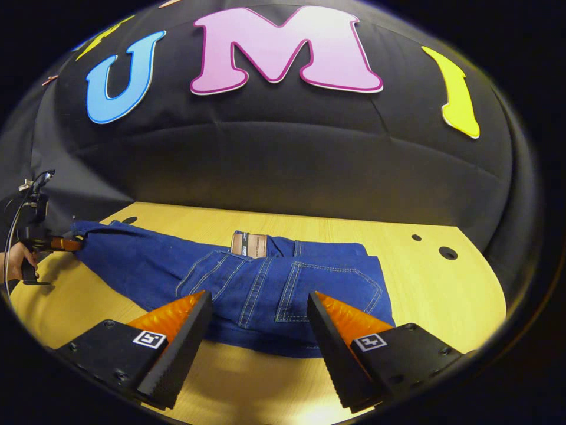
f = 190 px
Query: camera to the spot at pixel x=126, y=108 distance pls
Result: Roughly 0.312 meters.
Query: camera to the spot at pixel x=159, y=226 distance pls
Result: Roughly 0.474 meters.
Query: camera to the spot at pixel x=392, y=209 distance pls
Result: Roughly 0.448 meters.
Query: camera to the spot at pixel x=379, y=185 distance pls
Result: Roughly 0.410 meters.
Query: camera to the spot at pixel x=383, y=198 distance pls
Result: Roughly 0.430 meters.
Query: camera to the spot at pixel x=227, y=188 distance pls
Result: Roughly 0.483 meters.
